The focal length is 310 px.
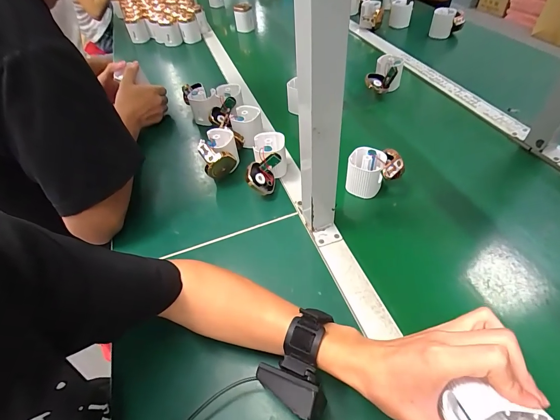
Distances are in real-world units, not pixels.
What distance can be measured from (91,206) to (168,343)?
0.22 meters

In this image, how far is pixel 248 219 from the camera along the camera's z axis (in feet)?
1.67

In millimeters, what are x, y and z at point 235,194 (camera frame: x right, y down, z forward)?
(-80, -29, 569)

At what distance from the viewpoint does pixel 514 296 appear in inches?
15.85

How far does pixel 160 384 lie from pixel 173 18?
113.8 cm

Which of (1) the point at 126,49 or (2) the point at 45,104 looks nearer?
(2) the point at 45,104

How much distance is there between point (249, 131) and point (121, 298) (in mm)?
398

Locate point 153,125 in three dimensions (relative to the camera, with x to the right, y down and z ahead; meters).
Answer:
(-0.287, -0.193, 0.710)

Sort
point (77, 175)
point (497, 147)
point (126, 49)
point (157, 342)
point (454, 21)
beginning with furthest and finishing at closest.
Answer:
point (126, 49)
point (454, 21)
point (497, 147)
point (77, 175)
point (157, 342)

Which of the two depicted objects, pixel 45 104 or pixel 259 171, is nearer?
pixel 45 104

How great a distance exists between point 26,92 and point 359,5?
1.07 m

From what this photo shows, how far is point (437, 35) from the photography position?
3.098ft

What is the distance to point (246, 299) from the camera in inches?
13.46

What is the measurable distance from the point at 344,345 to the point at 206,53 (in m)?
1.05

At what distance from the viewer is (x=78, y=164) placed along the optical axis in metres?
0.42

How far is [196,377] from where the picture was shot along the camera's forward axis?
0.37m

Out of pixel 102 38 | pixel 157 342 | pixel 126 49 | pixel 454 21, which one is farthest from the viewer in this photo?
pixel 102 38

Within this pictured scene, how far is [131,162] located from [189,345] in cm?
27.9

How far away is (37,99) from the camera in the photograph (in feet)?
1.21

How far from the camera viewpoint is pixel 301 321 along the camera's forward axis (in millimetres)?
308

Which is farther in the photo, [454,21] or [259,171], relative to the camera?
[454,21]

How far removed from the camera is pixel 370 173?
50.2cm

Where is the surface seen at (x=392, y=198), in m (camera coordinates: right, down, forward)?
(0.189, -0.019, 0.528)
